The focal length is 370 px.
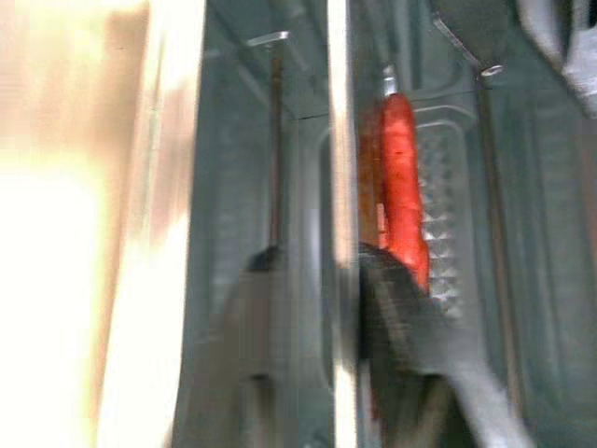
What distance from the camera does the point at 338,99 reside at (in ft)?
0.304

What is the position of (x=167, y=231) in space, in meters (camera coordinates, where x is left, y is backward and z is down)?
(0.040, -0.118, 0.002)

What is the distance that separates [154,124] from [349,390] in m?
0.101

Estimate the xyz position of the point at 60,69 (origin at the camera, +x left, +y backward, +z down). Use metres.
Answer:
(0.103, -0.160, -0.068)

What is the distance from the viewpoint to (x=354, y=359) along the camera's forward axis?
8.0 centimetres

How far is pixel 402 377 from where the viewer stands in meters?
0.060

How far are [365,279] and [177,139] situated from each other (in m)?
0.082

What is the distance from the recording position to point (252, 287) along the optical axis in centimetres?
7.5

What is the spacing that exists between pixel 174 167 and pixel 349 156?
6.3 centimetres

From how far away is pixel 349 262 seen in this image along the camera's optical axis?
84 millimetres

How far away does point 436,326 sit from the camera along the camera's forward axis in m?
0.065

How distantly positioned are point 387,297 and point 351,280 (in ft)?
0.040

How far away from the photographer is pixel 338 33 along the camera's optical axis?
9.5 cm

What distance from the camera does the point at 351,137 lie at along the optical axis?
9.0cm

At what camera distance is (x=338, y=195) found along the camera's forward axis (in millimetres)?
91

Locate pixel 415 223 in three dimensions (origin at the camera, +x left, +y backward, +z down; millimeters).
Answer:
(-53, -159, 0)

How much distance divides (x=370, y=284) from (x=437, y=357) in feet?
0.071
